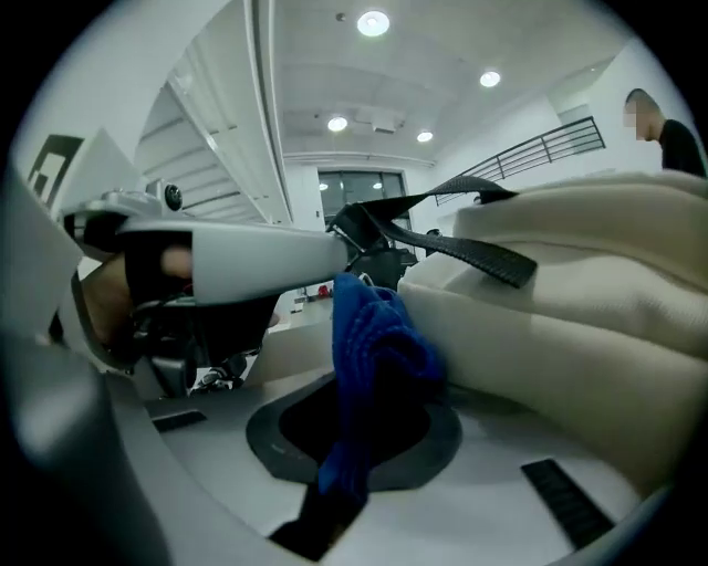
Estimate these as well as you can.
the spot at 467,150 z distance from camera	418 centimeters.
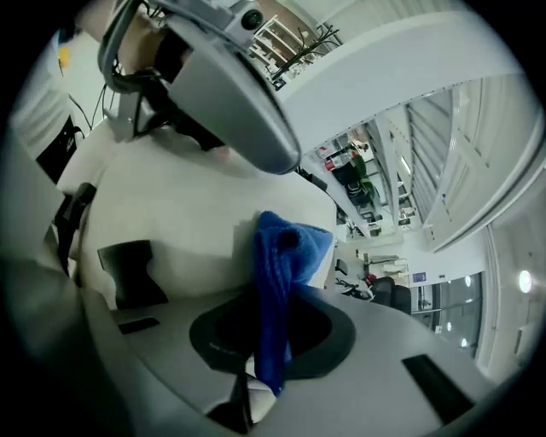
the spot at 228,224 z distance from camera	8 centimeters.
